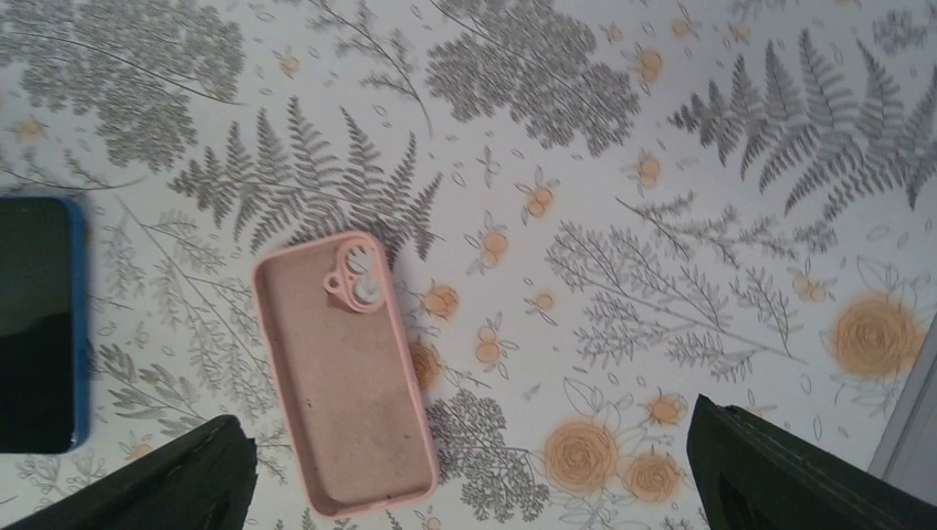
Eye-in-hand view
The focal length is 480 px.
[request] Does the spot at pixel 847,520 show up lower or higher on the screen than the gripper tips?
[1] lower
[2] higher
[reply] 1
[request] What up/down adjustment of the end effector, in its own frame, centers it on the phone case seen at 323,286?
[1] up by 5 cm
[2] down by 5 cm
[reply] 2
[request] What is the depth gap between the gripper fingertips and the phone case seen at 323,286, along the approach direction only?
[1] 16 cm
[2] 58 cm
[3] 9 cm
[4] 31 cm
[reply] 1
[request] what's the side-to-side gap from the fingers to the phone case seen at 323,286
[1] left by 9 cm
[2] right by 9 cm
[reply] 1
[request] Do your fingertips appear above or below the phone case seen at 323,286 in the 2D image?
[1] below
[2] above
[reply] 1
